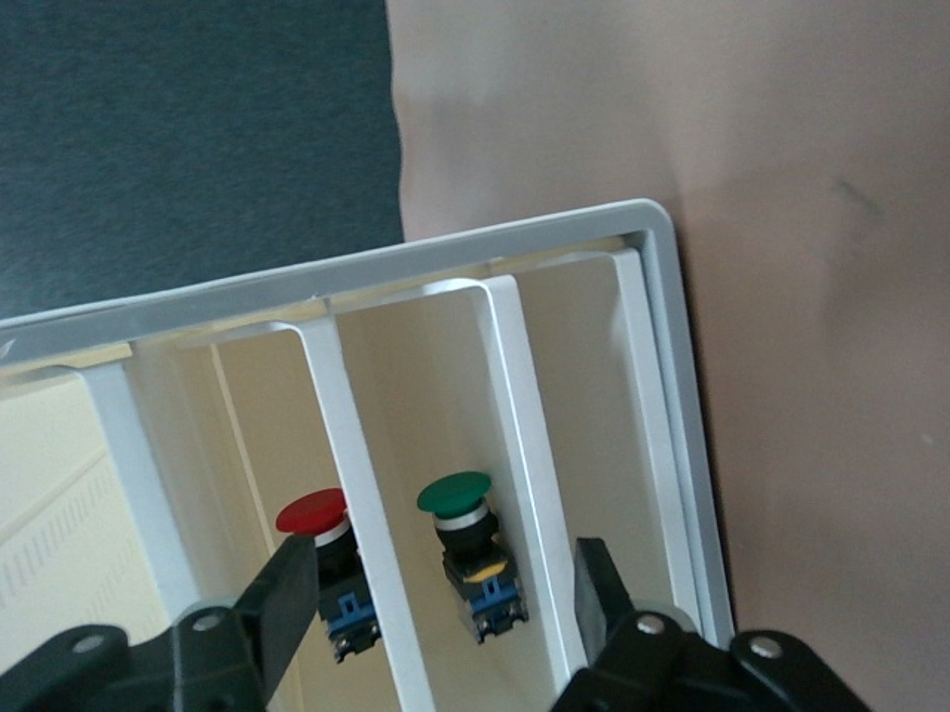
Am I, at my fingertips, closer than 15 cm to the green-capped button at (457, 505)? yes
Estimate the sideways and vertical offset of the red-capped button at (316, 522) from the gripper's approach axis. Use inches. 2.7 in left, 1.1 in down
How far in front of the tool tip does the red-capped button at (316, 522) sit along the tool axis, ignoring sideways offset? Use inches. 4.5 in
